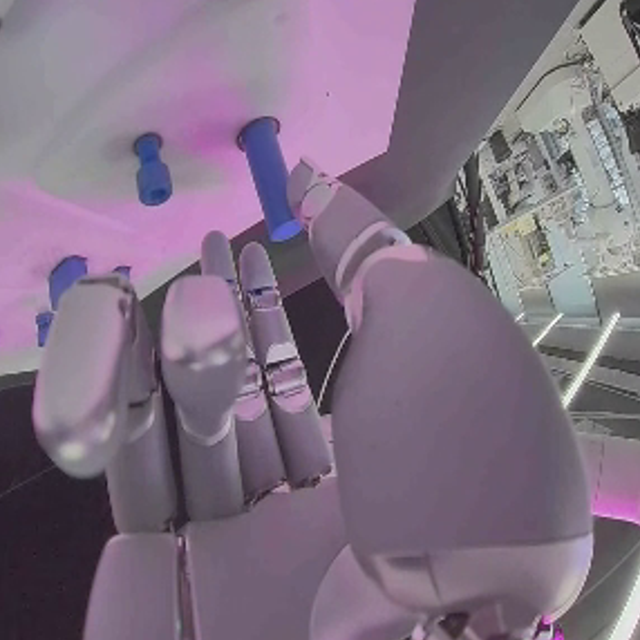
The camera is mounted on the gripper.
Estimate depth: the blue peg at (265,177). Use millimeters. That's 121 millimeters.
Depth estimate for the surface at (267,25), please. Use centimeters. About 8.5 centimeters.
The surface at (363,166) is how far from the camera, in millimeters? 239 millimeters from the camera.
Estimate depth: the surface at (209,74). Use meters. Approximately 0.091 meters.
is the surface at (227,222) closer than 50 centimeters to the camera Yes.
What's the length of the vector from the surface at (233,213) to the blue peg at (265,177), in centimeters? Around 8.9 centimeters.
